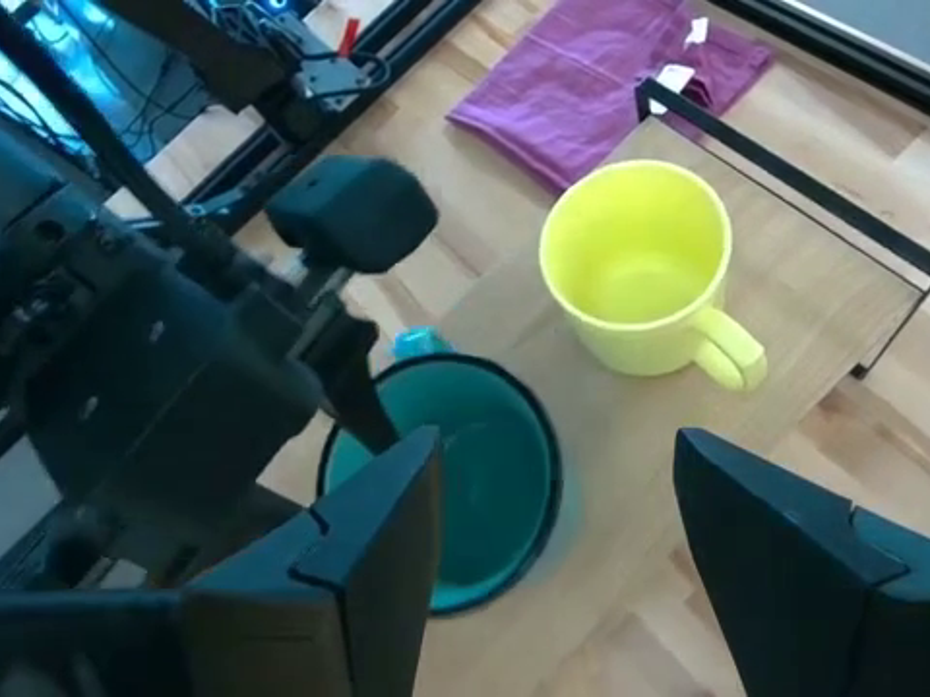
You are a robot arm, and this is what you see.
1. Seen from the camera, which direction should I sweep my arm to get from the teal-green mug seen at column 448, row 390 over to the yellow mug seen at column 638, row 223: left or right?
right
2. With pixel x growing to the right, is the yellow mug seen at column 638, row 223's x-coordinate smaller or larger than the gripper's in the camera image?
larger
